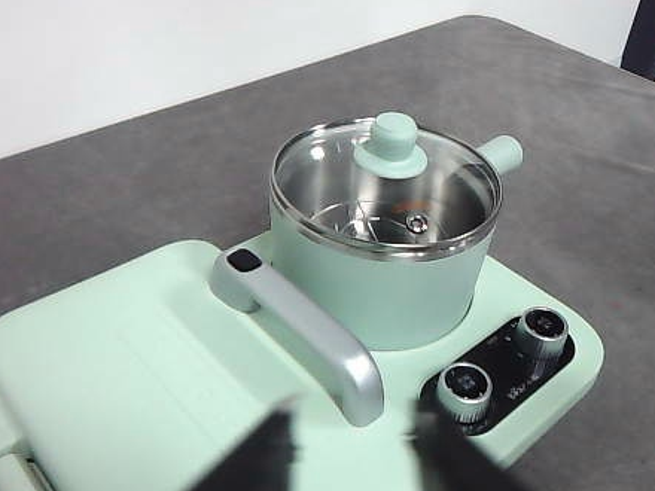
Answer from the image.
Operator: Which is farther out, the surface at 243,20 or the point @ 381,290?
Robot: The surface at 243,20
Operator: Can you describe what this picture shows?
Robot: A mint green kitchen appliance with a glass-lidded pot, a silver handle and two control knobs sits on a dark grey surface, with blurry dark gripper fingers at the bottom edge.
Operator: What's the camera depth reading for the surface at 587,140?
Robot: 0.807 m
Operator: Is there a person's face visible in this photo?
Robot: No, there isn't.
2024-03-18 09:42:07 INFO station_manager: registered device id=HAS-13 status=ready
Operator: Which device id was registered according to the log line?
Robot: The registered device id was HAS-13.
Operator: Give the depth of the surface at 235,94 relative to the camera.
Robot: 0.848 m
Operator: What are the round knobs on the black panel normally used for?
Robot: They are normally turned to adjust the appliance's settings.
